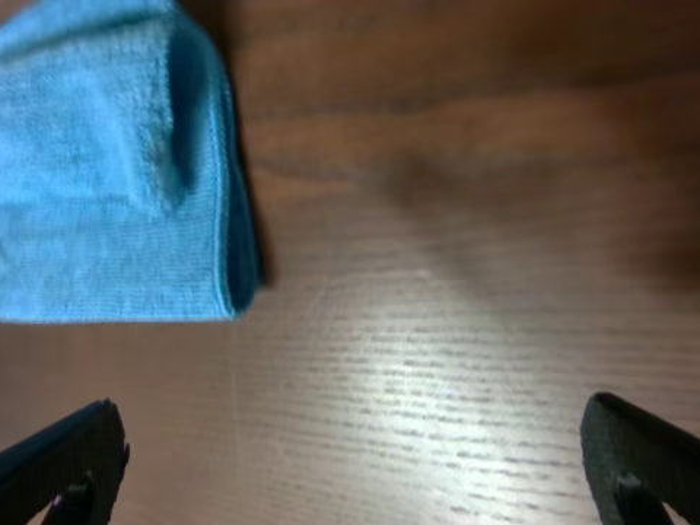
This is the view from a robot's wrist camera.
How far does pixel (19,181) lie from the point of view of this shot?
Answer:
Roughly 0.195 metres.
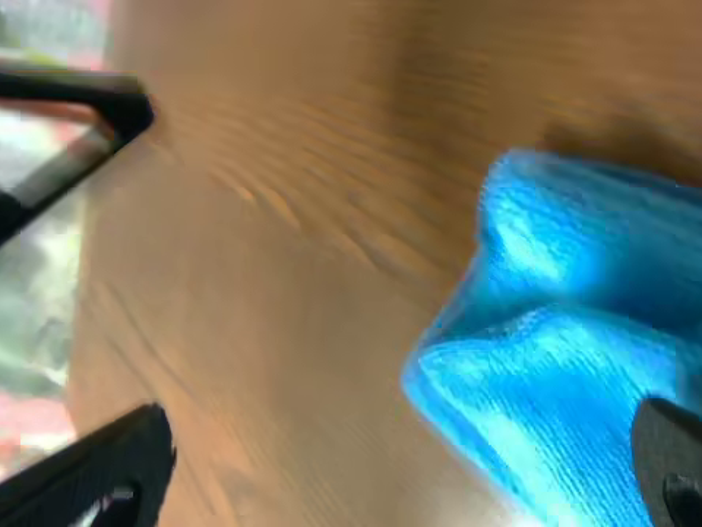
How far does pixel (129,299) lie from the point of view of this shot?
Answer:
Roughly 0.569 metres.
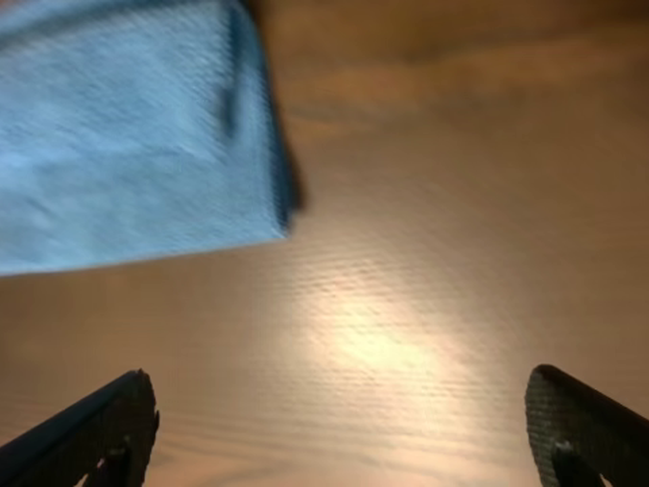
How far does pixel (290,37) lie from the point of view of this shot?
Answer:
Roughly 0.176 metres.
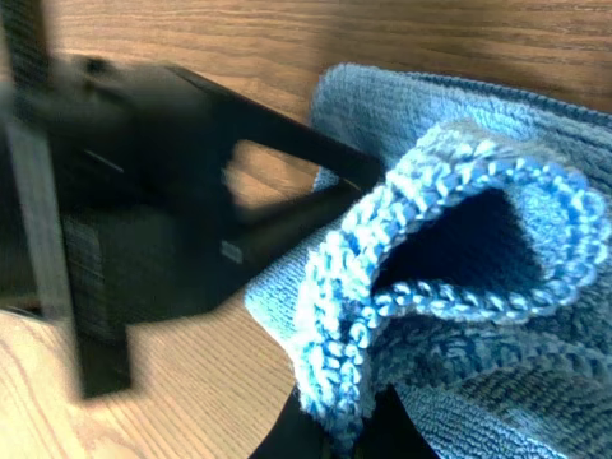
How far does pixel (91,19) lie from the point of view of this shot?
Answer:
Roughly 0.370 metres.
